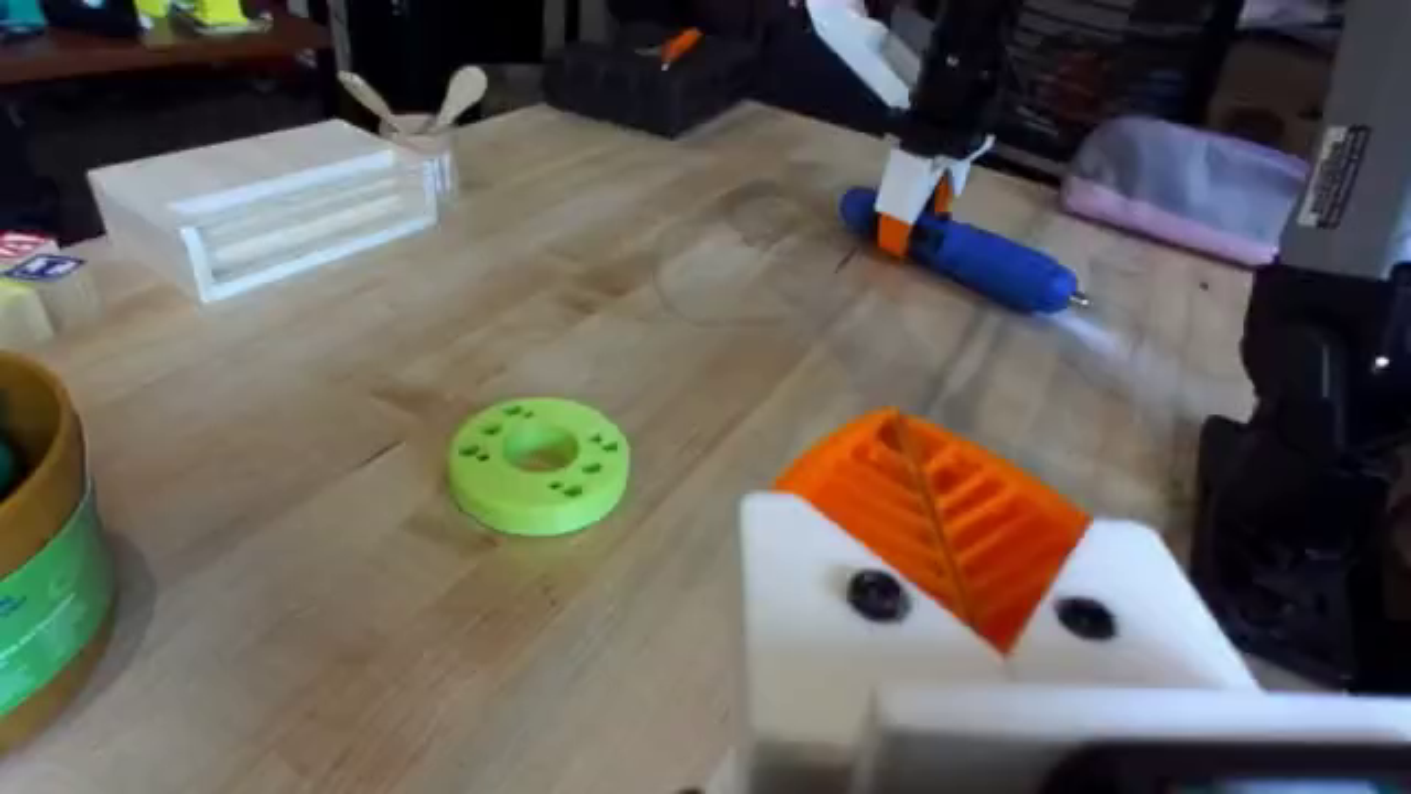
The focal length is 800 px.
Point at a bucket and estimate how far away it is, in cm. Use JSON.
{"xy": [40, 576], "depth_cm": 26.4}
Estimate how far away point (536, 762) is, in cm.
29.9
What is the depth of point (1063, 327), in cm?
62.9
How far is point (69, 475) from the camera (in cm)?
27.1
